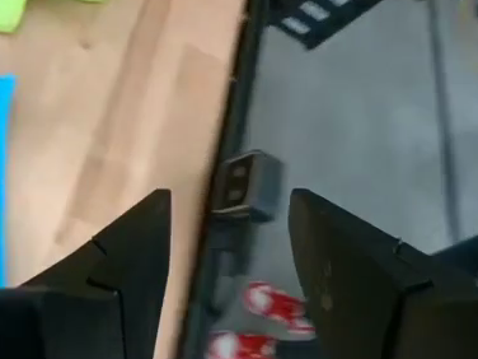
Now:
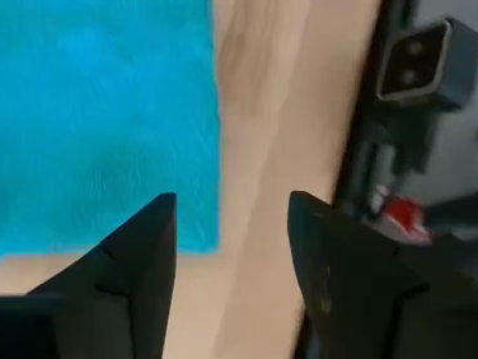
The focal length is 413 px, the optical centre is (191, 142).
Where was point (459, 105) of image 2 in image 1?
[270, 217]
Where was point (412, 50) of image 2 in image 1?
[237, 173]
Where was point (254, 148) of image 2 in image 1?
hidden
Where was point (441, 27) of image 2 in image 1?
[254, 156]
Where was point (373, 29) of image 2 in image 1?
[213, 154]
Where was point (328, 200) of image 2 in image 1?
[178, 304]
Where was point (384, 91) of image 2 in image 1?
[220, 206]
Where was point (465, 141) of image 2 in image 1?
hidden
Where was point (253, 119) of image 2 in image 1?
hidden
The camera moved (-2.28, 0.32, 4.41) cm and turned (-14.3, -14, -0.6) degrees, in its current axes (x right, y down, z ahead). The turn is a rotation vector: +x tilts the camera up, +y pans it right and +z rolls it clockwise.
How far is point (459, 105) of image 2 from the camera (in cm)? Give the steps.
In image 1: (270, 217)
Lens distortion: small
With the camera's turn undone = (270, 217) rotated by (14.3, 14, 0.6) degrees = (380, 116)
Shift in x = 380 − 459 = -79 px
Pixels from centre = 380 − 191 = 189 px
Depth = (focal length × move right − pixels from centre × move ahead) / shift = (413 × (-2.28) − 189 × 4.41) / (-79) = (-941.64 − 833.49) / (-79) = -1775.13 / (-79) = 22.5 cm
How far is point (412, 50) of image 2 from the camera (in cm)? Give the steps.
In image 1: (237, 173)
Lens distortion: small
With the camera's turn undone = (237, 173) rotated by (14.3, 14, 0.6) degrees = (346, 68)
Shift in x = 346 − 412 = -66 px
Pixels from centre = 346 − 191 = 155 px
Depth = (focal length × move right − pixels from centre × move ahead) / shift = (413 × (-2.28) − 155 × 4.41) / (-66) = (-941.64 − 683.55) / (-66) = -1625.19 / (-66) = 24.6 cm
